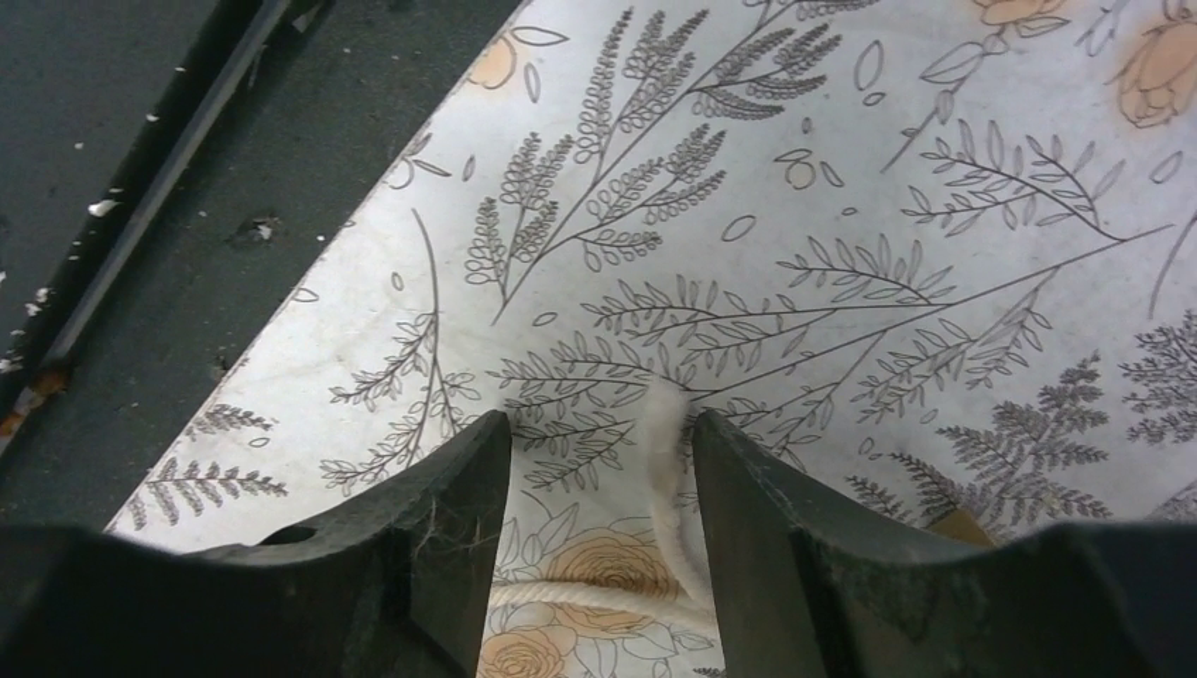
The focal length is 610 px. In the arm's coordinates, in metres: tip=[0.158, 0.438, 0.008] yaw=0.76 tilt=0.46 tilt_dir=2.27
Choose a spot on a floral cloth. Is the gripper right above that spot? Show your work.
Floral cloth: pixel (829, 208)
Where the gripper would land: (601, 417)
Error right in the picture ~ 0.050 m
Error up in the picture ~ 0.051 m
Picture right, in the arm's axes = (cos(yaw), sin(yaw)) = (cos(0.76), sin(0.76)) = (0.725, 0.689)
Picture up, in the arm's axes = (-sin(yaw), cos(yaw)) = (-0.689, 0.725)
Move = error right * picture right + error up * picture up = 0.050 * (0.725, 0.689) + 0.051 * (-0.689, 0.725) = (0.001, 0.071) m
Target = tip + move = (0.158, 0.438) + (0.001, 0.071) = (0.159, 0.509) m
Length of the move = sqrt(0.001**2 + 0.071**2) = 0.071 m
Lined up (within 0.02 m)? 0.071 >= 0.02, so no
